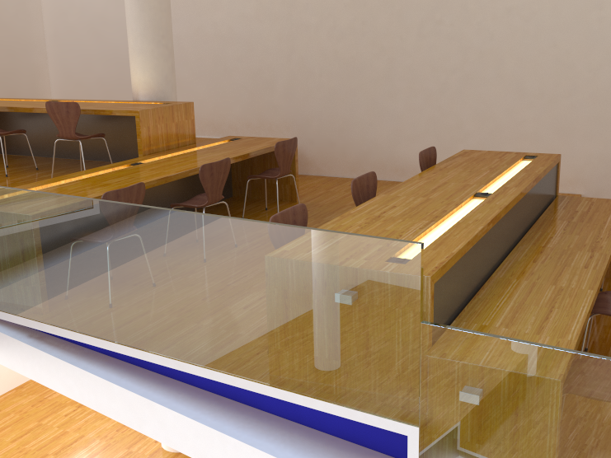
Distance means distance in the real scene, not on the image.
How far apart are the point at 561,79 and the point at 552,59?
20 centimetres

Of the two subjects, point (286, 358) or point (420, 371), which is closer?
point (420, 371)

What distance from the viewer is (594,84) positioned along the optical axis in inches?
264

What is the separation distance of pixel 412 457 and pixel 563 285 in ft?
4.17

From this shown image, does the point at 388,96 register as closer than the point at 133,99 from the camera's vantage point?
No

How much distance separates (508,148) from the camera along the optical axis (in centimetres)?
721

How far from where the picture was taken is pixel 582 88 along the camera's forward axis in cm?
676

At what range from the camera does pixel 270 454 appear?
3.37 metres

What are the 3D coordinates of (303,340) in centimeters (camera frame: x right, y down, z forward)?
(-1, 48, 318)

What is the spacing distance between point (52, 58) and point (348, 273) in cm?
798

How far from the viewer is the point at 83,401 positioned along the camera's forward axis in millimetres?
4040

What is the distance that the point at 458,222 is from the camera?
371 centimetres

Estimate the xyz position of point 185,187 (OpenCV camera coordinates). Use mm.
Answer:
(-1079, -376, 6586)

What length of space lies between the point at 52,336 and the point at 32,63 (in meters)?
6.26

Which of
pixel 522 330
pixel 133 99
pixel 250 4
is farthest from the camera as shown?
pixel 250 4

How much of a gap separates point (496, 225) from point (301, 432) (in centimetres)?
150

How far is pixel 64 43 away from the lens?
375 inches

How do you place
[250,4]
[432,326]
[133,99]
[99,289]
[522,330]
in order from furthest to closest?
[250,4]
[133,99]
[99,289]
[522,330]
[432,326]

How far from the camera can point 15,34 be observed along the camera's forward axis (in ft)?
30.3

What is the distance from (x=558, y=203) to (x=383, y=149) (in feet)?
8.94

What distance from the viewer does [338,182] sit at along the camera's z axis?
7851 mm

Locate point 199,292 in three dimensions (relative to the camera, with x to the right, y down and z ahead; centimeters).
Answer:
(-50, 30, 344)

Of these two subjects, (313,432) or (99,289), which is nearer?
(313,432)
